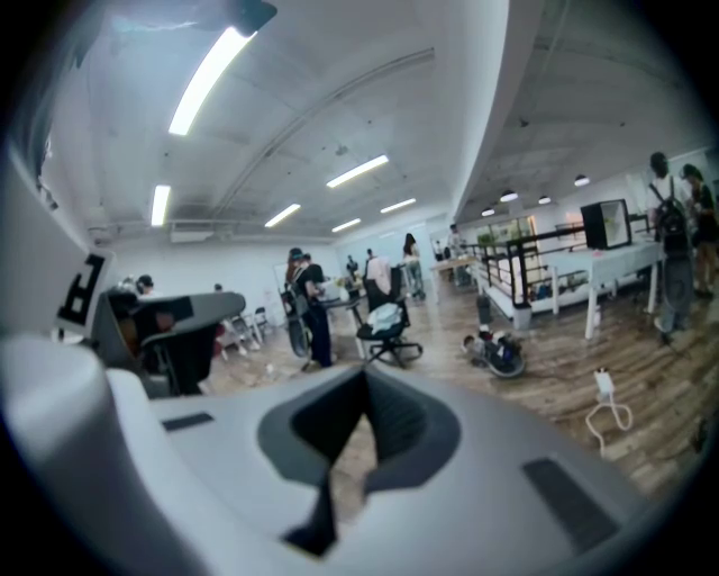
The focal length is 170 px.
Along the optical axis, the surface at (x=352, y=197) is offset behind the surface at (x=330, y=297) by 3.1 m.
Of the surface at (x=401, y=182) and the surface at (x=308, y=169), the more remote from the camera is the surface at (x=401, y=182).
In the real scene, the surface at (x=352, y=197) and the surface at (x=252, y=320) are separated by 4.9 m, point to point.
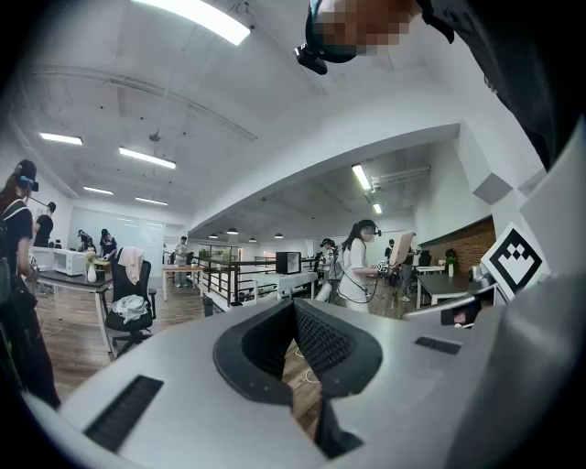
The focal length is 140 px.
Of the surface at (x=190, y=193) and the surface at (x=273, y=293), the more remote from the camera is the surface at (x=190, y=193).
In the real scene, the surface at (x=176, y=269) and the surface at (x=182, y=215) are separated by 3.3 m, point to point.
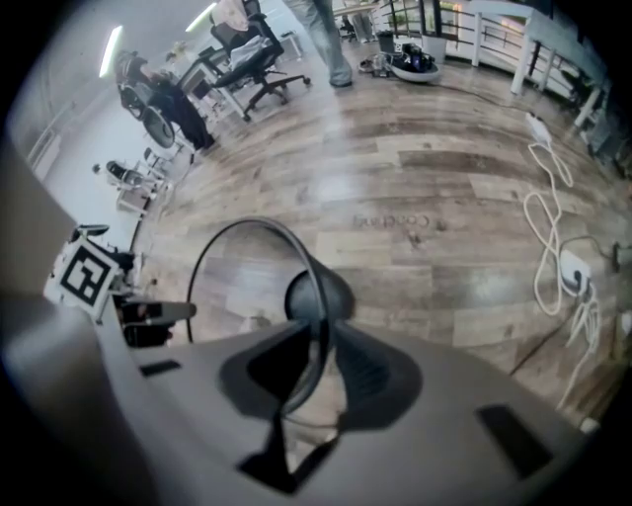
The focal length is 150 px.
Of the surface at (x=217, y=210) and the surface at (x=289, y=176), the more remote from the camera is the surface at (x=217, y=210).
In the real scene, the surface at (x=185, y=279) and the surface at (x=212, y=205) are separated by 0.5 m, point to point.
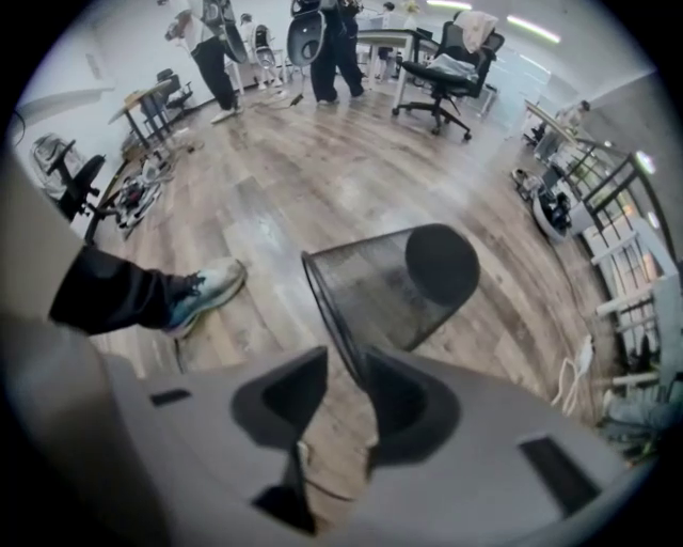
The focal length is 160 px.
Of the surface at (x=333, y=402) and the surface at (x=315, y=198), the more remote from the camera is the surface at (x=315, y=198).
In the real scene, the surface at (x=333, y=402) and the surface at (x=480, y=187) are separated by 1.1 m, point to point.
